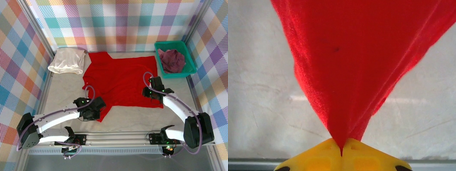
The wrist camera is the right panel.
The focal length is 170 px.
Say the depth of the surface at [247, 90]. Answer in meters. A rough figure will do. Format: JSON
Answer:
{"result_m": 0.16}
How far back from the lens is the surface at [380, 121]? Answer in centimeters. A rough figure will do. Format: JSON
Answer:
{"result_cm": 18}
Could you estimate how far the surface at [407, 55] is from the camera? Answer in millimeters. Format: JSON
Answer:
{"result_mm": 154}
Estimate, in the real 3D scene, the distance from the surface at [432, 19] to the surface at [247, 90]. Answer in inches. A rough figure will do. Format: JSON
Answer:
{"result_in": 7}
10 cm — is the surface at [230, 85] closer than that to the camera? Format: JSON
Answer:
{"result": false}
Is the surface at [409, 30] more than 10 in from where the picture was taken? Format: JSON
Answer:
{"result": false}
